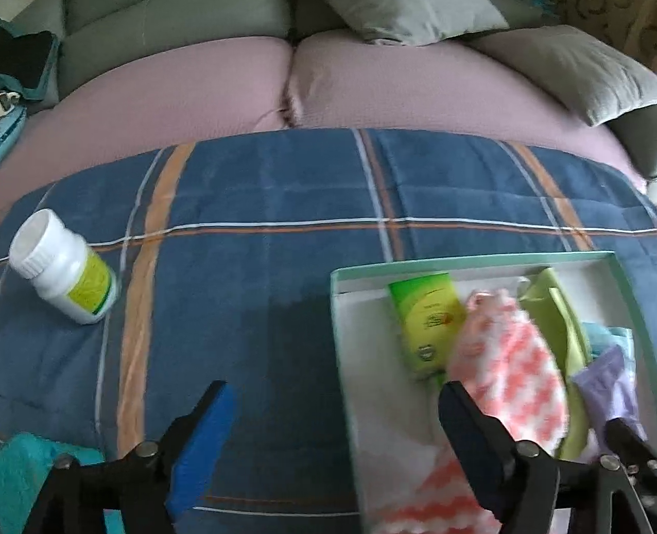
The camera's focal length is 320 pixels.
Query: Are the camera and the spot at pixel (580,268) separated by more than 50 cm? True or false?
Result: false
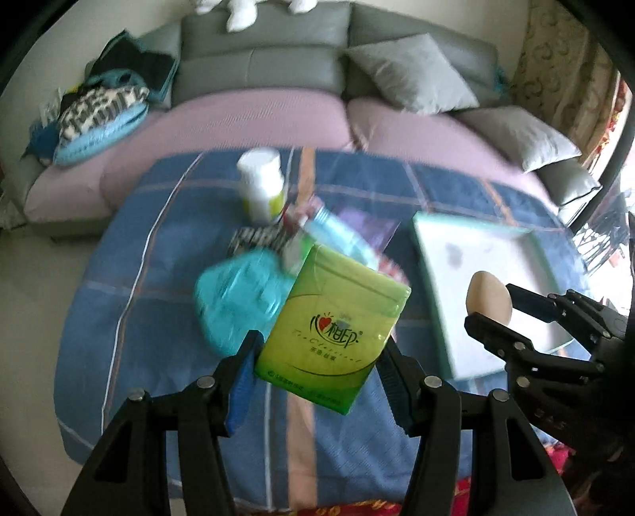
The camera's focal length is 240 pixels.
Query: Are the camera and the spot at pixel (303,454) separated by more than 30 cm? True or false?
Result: false
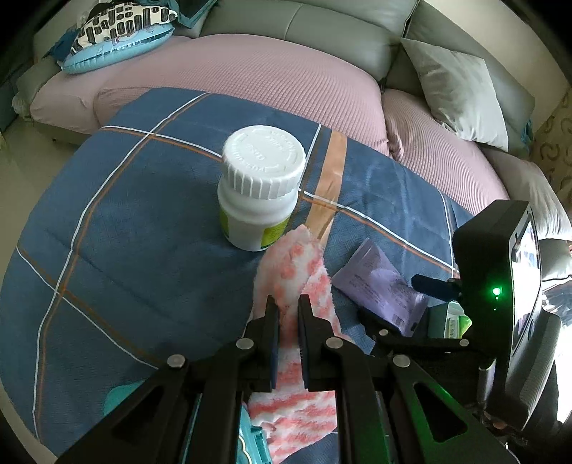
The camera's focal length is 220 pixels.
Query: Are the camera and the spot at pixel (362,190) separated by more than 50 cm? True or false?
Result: false
